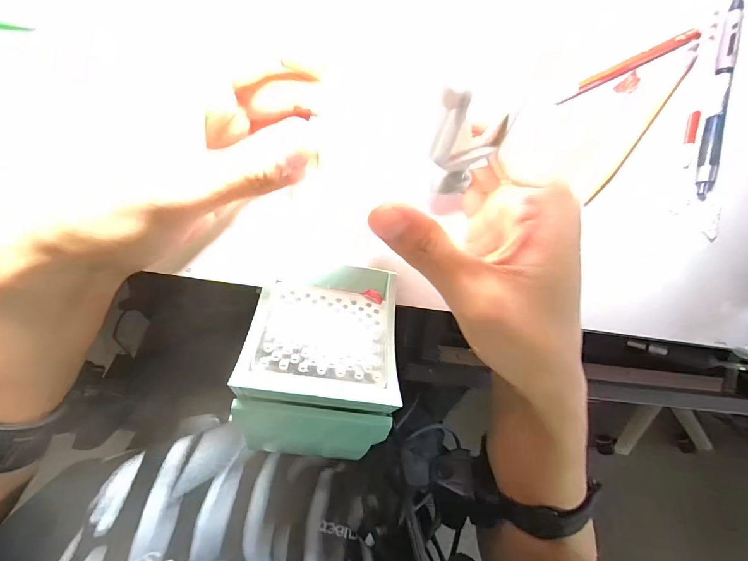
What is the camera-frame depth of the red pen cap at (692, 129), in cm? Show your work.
Edges: (695, 110), (688, 143)
Physical size across the line of sight: about 2.4 cm
Size in the image = sqrt((695 - 688)^2 + (143 - 110)^2) = 34 px
Focal length: about 370 px
Depth = focal length * physical size / size in the image = 370 * 2.4 / 34 = 26.1 cm
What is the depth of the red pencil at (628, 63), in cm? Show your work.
Edges: (556, 102), (700, 32)
Physical size across the line of sight: about 11.0 cm
Size in the image = sqrt((700 - 556)^2 + (102 - 32)^2) = 160 px
Depth = focal length * physical size / size in the image = 370 * 11.0 / 160 = 25.4 cm
